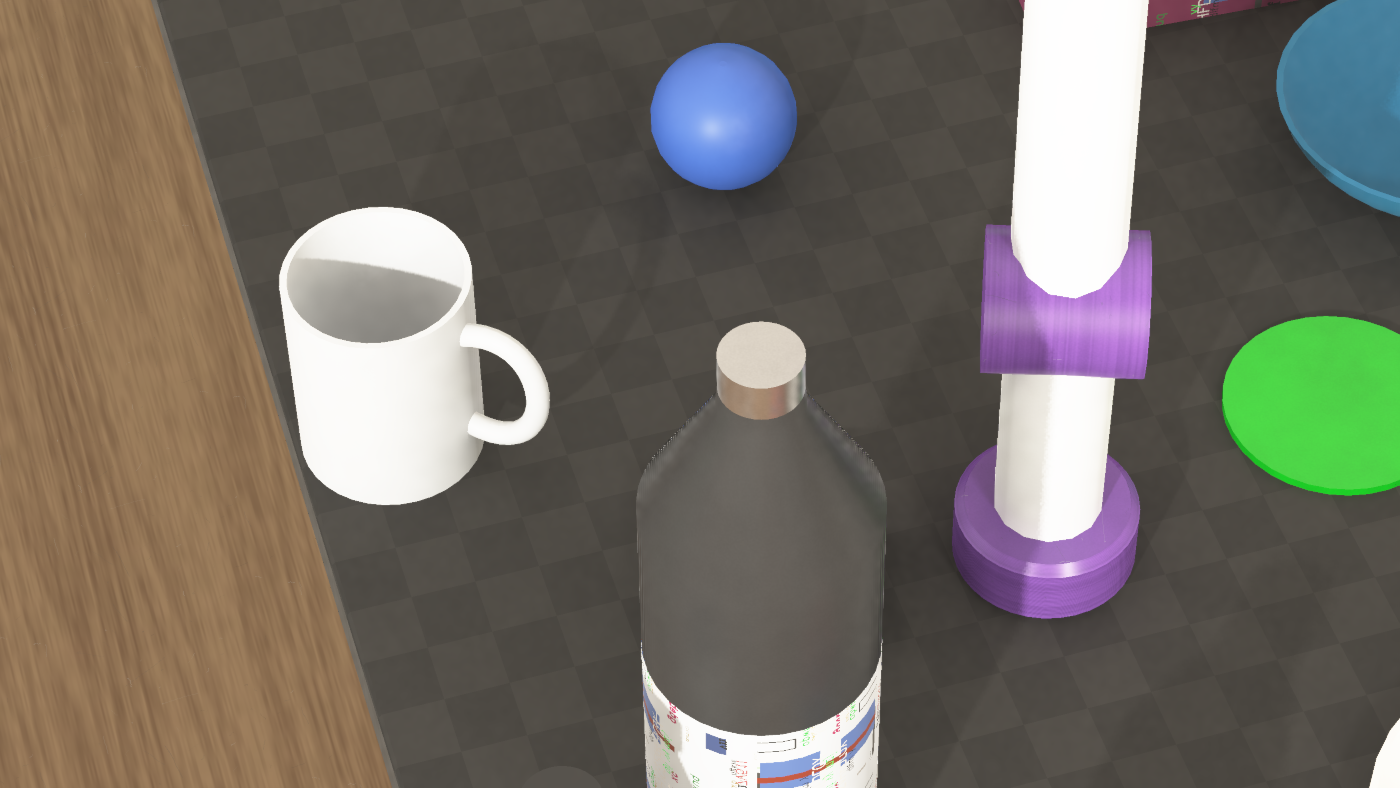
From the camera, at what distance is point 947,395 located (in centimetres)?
169.6

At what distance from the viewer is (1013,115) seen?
1809 mm

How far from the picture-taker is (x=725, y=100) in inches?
68.13

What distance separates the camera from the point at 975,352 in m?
1.712

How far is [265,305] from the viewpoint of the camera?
5.696 feet

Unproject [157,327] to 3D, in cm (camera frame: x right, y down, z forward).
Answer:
(-41.5, -5.1, 296.3)

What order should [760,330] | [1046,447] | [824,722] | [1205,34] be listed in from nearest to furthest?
[760,330]
[824,722]
[1046,447]
[1205,34]

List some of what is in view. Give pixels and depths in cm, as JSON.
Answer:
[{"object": "mug", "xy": [404, 388], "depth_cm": 160.5}, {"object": "ball", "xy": [723, 116], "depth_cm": 173.0}]

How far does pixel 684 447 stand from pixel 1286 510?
0.410 meters

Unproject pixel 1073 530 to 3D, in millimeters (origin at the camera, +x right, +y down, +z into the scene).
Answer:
(154, 56, 1594)

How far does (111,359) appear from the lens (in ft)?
9.652

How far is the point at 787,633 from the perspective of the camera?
4.405ft

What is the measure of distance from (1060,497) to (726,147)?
258 millimetres

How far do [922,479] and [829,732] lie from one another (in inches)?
11.23

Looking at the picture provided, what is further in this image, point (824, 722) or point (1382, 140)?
point (1382, 140)

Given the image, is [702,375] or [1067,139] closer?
[1067,139]

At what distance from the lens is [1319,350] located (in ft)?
5.594

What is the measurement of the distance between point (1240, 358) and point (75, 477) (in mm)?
1359
